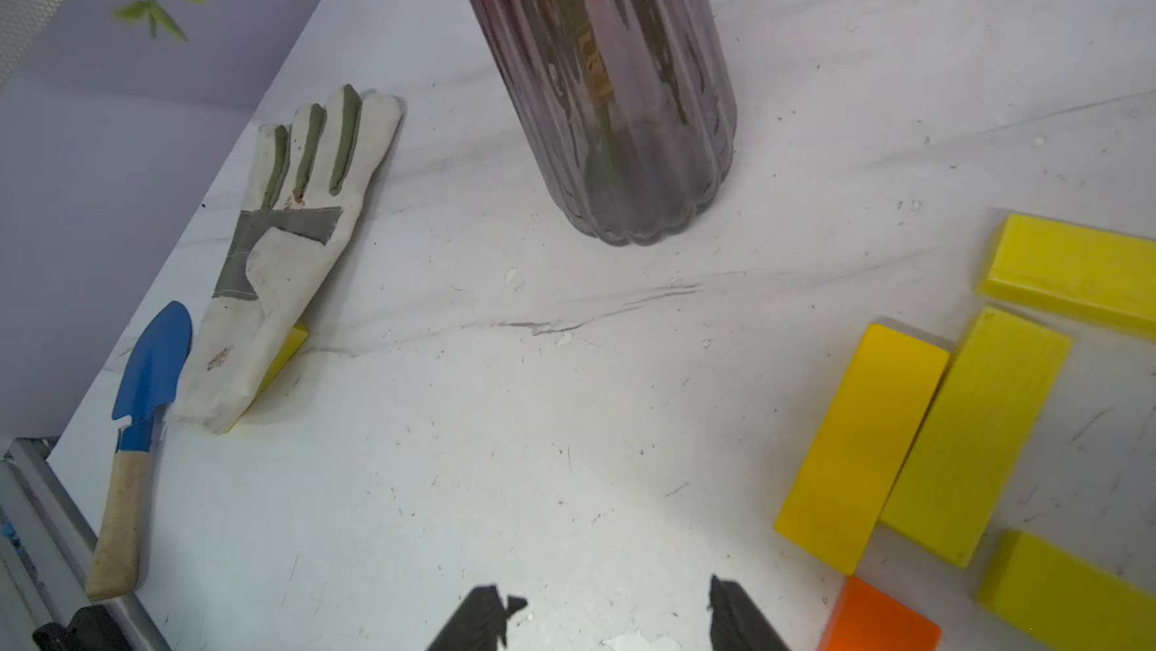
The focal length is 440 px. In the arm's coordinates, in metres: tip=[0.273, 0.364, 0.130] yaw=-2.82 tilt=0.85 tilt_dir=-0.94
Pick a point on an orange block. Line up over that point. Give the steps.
Orange block: at (880, 640)
Going straight down, the gripper lands at: (685, 567)
Gap right in the picture ≈ 0.071 m
Gap up in the picture ≈ -0.018 m
Picture right, in the arm's axes = (cos(yaw), sin(yaw)) = (cos(-2.82), sin(-2.82)) = (-0.949, -0.316)
Picture up, in the arm's axes = (-sin(yaw), cos(yaw)) = (0.316, -0.949)
Move = gap right × picture right + gap up × picture up = 0.071 × (-0.949, -0.316) + (-0.018) × (0.316, -0.949) = (-0.073, -0.005) m
Target = tip + move = (0.273, 0.364) + (-0.073, -0.005) = (0.200, 0.359) m
Length of the move = √((-0.073)² + (-0.005)²) = 0.073 m
Lined up before moving (within 0.02 m)? 0.073 ≥ 0.02, so no
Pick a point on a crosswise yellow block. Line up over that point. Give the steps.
Crosswise yellow block: at (1041, 277)
Going straight down, the gripper lands at: (685, 567)
Gap right in the picture ≈ 0.146 m
Gap up in the picture ≈ 0.104 m
Picture right, in the arm's axes = (cos(yaw), sin(yaw)) = (cos(-2.82), sin(-2.82)) = (-0.949, -0.316)
Picture up, in the arm's axes = (-sin(yaw), cos(yaw)) = (0.316, -0.949)
Move = gap right × picture right + gap up × picture up = 0.146 × (-0.949, -0.316) + 0.104 × (0.316, -0.949) = (-0.106, -0.145) m
Target = tip + move = (0.273, 0.364) + (-0.106, -0.145) = (0.167, 0.219) m
Length of the move = √((-0.106)² + (-0.145)²) = 0.180 m
Lined up before moving (within 0.02 m)? 0.180 ≥ 0.02, so no
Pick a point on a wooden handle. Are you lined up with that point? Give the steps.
Wooden handle: at (117, 553)
Going straight down, the gripper lands at: (685, 567)
Gap right in the picture ≈ -0.376 m
Gap up in the picture ≈ -0.004 m
Picture right, in the arm's axes = (cos(yaw), sin(yaw)) = (cos(-2.82), sin(-2.82)) = (-0.949, -0.316)
Picture up, in the arm's axes = (-sin(yaw), cos(yaw)) = (0.316, -0.949)
Move = gap right × picture right + gap up × picture up = -0.376 × (-0.949, -0.316) + (-0.004) × (0.316, -0.949) = (0.356, 0.123) m
Target = tip + move = (0.273, 0.364) + (0.356, 0.123) = (0.629, 0.487) m
Length of the move = √(0.356² + 0.123²) = 0.377 m
Lined up (within 0.02 m)? 0.377 ≥ 0.02, so no
